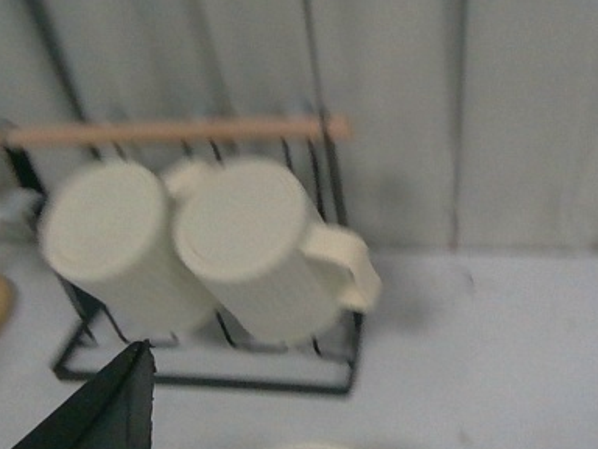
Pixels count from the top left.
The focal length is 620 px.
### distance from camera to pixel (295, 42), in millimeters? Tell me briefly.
Pixel (295, 42) is at a depth of 389 millimeters.

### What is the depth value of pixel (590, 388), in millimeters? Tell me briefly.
The estimated depth of pixel (590, 388) from the camera is 378 millimeters.

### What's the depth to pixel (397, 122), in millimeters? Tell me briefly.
In this image, the depth of pixel (397, 122) is roughly 426 millimeters.

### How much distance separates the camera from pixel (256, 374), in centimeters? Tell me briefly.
Along the camera's viewing axis, pixel (256, 374) is 42.8 centimeters out.

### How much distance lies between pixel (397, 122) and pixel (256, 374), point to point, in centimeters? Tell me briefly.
Pixel (397, 122) and pixel (256, 374) are 19.9 centimeters apart.

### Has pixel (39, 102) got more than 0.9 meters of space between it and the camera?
No

